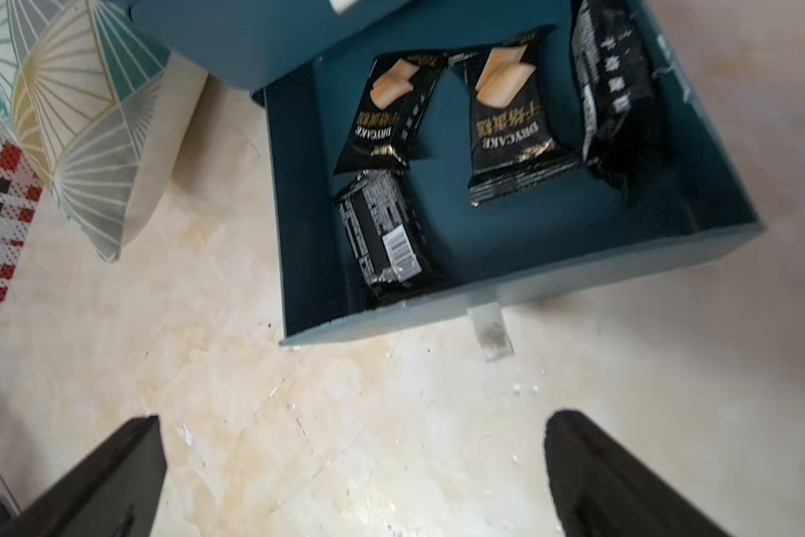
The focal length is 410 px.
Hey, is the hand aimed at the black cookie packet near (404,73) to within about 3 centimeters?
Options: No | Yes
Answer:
No
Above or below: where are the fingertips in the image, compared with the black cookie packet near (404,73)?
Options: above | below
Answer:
below
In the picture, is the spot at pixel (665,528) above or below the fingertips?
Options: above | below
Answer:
below
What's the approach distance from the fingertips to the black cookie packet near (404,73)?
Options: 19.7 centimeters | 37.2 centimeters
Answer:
19.7 centimeters
